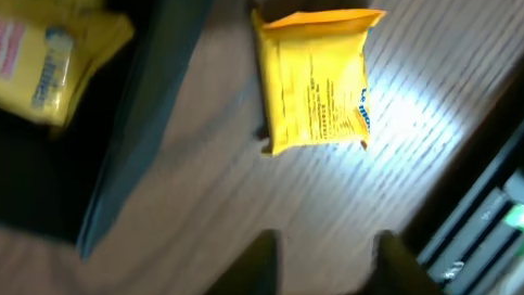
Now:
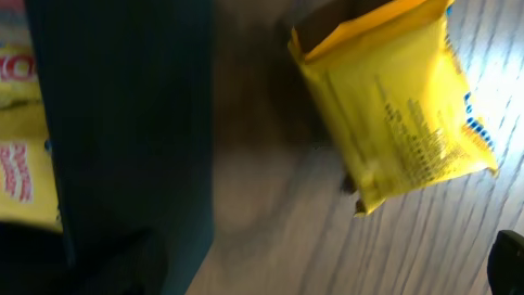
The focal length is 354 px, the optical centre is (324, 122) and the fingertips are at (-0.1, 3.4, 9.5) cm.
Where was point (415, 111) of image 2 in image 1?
[329, 88]
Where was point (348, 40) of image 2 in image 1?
[298, 24]
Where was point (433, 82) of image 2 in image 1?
[346, 73]
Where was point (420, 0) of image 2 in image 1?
[354, 16]
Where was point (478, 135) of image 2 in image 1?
[363, 118]
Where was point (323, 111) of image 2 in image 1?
[265, 68]
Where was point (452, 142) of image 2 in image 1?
[346, 116]
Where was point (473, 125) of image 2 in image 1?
[362, 111]
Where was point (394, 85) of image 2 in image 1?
[321, 65]
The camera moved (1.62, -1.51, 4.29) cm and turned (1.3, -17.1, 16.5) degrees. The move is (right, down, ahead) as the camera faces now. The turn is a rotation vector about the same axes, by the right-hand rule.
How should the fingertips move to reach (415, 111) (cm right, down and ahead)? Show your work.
Match in image 1: (329, 88)
Lens distortion: small
Corrected for the turn = (329, 88) rotated by (-1.3, 17.1, -16.5) degrees = (427, 79)
Disparity in y = 79 − 111 = -32 px
Pixels from centre = 79 − 122 = -43 px
Depth = (focal length × move down − pixels from centre × move ahead) / disparity = (354 × (-1.51) − (-43) × 4.29) / (-32) = (-534.54 − (-184.47)) / (-32) = -350.07 / (-32) = 10.9 cm
Right of the camera = (x − centre x) × depth / focal length = (415 − 324) × 10.9 / 354 = 2.8 cm
Down from the camera = (y − centre y) × depth / focal length = (111 − 122) × 10.9 / 354 = -0.3 cm
Offset = (right, down, depth) − fingertips = (2.8, -0.3, 10.9) − (-0.1, 3.4, 9.5) = (2.9, -3.7, 1.4) cm
Between the fingers? no
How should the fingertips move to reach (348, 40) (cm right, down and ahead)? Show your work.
Match in image 1: (298, 24)
Lens distortion: small
Corrected for the turn = (298, 24) rotated by (-1.3, 17.1, -16.5) degrees = (377, 28)
Disparity in x = 377 − 348 = 29 px
Pixels from centre = 377 − 324 = 53 px
Depth = (focal length × move right − pixels from centre × move ahead) / disparity = (354 × 1.62 − 53 × 4.29) / 29 = (573.48 − 227.37) / 29 = 346.11 / 29 = 11.9 cm
Right of the camera = (x − centre x) × depth / focal length = (348 − 324) × 11.9 / 354 = 0.8 cm
Down from the camera = (y − centre y) × depth / focal length = (40 − 122) × 11.9 / 354 = -2.8 cm
Offset = (right, down, depth) − fingertips = (0.8, -2.8, 11.9) − (-0.1, 3.4, 9.5) = (0.9, -6.2, 2.4) cm
Between the fingers? no
